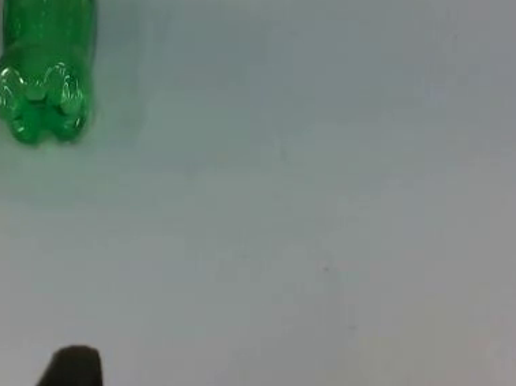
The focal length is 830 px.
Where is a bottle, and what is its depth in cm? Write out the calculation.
Location: (41, 86)
Endpoints: (4, 10), (94, 14)
Span in the image = √((94 − 4)² + (14 − 10)²) = 90 px
Actual span ≈ 5.8 cm
Depth = focal length × actual span ÷ span in the image = 830 × 5.8 ÷ 90 = 53.5 cm
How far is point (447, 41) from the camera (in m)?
0.571
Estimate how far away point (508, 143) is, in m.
0.510
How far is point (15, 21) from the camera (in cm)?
52.6
